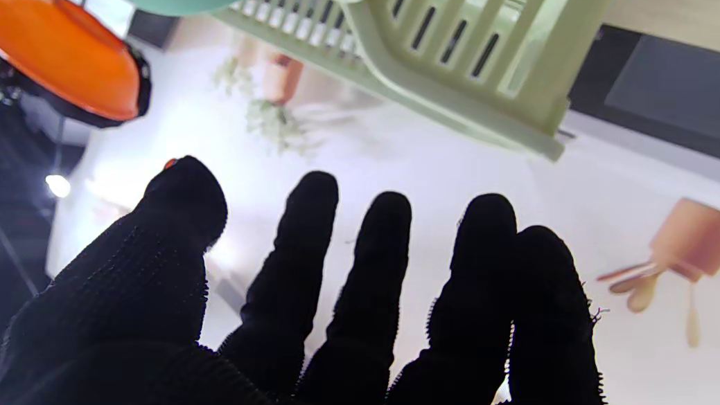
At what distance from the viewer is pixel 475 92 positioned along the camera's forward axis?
229 millimetres

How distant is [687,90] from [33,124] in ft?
16.232

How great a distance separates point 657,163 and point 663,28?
186 millimetres

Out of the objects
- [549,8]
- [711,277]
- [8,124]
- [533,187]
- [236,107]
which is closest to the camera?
[549,8]

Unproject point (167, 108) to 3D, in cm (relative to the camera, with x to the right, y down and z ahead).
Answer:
(-50.0, -24.4, 94.2)

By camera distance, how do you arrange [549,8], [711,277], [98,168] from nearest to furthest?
[549,8] < [711,277] < [98,168]

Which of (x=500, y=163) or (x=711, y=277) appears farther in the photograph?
(x=500, y=163)

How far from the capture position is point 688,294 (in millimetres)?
504

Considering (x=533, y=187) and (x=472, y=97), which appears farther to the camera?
(x=533, y=187)

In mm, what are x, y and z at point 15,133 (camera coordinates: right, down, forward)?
(-3434, -681, 3481)

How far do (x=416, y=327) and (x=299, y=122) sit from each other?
479 mm

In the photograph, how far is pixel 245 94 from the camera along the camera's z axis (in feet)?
2.791

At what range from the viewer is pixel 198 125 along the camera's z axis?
910 millimetres

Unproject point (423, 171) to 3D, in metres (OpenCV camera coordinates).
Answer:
(0.114, -0.057, 0.698)

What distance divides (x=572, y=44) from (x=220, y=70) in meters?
0.807

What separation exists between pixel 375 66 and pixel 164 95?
910 mm

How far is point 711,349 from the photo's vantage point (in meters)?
0.485

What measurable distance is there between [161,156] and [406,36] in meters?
0.918

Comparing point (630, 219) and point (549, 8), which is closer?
point (549, 8)

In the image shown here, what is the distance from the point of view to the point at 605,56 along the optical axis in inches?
22.00

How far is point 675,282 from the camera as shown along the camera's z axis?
513mm

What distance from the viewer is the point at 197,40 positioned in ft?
2.907

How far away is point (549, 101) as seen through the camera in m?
0.230
